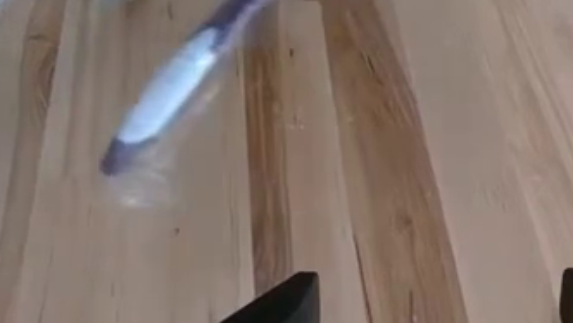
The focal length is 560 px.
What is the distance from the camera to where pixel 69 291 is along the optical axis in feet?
0.771

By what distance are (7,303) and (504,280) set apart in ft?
0.661

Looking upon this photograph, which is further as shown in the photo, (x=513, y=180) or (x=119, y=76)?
(x=119, y=76)

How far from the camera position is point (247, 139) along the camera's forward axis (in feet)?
0.908

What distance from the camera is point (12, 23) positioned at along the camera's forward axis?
0.312m

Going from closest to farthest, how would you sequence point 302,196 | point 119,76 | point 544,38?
point 302,196 < point 119,76 < point 544,38

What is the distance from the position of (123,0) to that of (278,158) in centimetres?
12.8

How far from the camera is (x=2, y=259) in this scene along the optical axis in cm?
24.2

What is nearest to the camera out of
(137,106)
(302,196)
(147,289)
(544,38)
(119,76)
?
(137,106)

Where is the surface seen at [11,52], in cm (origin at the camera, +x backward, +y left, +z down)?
(-30.1, 12.9, -5.1)

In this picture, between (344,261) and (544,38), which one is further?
(544,38)

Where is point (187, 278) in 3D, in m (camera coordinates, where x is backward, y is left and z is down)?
(-0.237, 0.039, 0.048)

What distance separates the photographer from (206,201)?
25.8cm

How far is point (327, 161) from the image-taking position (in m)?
0.270

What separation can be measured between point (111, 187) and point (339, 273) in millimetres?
106

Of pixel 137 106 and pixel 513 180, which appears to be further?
pixel 513 180

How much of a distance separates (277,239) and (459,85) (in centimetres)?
13.5

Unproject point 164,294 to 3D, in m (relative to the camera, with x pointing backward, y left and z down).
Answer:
(-0.234, 0.047, 0.053)

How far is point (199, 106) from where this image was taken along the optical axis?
0.286 meters

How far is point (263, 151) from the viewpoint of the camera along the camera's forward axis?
10.76 inches

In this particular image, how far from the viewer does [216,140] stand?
0.276m

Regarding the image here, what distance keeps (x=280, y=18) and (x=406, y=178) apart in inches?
4.73

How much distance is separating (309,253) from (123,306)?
0.076 metres
